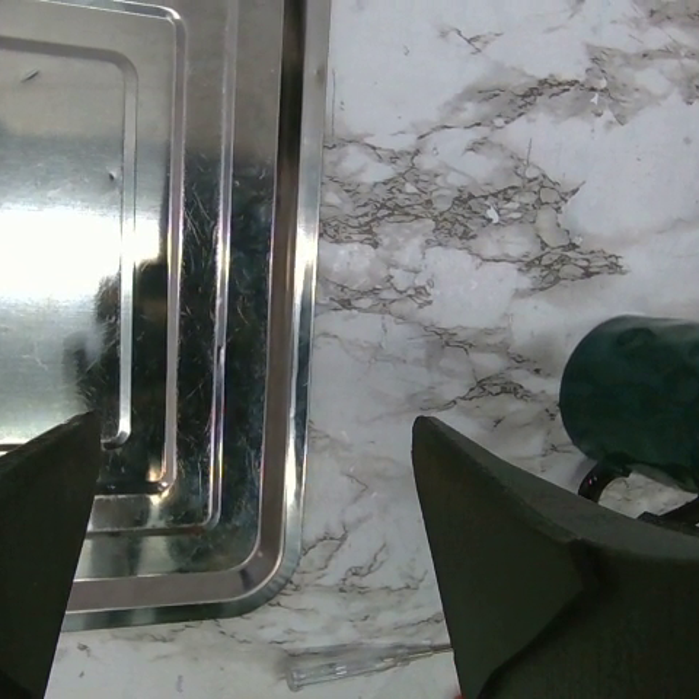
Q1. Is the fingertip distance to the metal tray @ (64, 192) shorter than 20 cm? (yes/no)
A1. yes

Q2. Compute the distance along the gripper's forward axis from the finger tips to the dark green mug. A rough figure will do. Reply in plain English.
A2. Measured along the approach axis, the fingertips are short of the dark green mug by 7 cm.

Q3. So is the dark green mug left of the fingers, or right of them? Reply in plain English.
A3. Relative to the gripper, the dark green mug is on the right.

